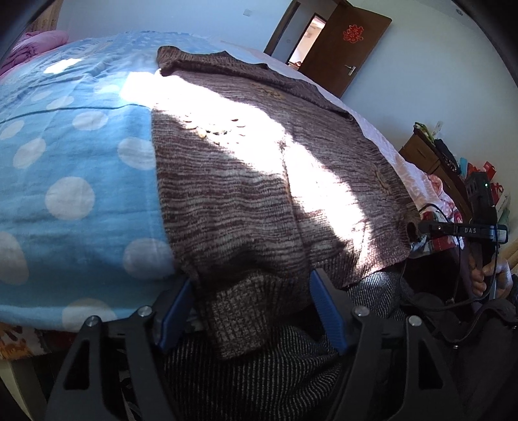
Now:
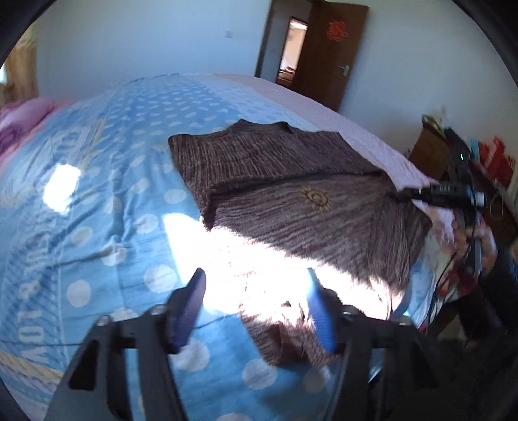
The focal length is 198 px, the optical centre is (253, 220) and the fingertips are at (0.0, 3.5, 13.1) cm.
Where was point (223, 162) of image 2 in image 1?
[195, 59]
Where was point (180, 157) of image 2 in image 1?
[162, 55]
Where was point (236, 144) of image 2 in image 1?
[212, 59]
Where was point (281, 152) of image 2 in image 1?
[250, 70]
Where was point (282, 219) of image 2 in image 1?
[227, 84]
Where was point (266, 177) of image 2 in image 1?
[226, 68]
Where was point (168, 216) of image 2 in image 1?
[135, 72]
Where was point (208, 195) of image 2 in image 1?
[172, 63]
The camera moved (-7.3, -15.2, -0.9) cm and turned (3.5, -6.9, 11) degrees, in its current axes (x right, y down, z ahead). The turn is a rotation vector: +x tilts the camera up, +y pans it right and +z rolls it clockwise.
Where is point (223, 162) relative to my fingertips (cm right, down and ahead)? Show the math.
Match in image 1: (195, 59)
Lens distortion: too large to triangulate
Estimated depth ≈ 28.8 cm
Right of the camera ≈ -4.5 cm
Down from the camera ≈ -8.9 cm
From the fingertips = (right, down, depth) - fingertips = (-4.5, -8.9, 28.8) - (0.0, 3.5, 13.1) = (-4.5, -12.4, 15.7) cm
Would the fingertips close on that exact spot? no
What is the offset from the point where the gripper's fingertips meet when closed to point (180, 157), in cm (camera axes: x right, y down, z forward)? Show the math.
Match in image 1: (162, 55)
Lens distortion: too large to triangulate
Estimated depth ≈ 28.5 cm
Right of the camera ≈ -11.4 cm
Down from the camera ≈ -9.9 cm
From the fingertips = (right, down, depth) - fingertips = (-11.4, -9.9, 28.5) - (0.0, 3.5, 13.1) = (-11.4, -13.4, 15.4) cm
Would the fingertips close on that exact spot? no
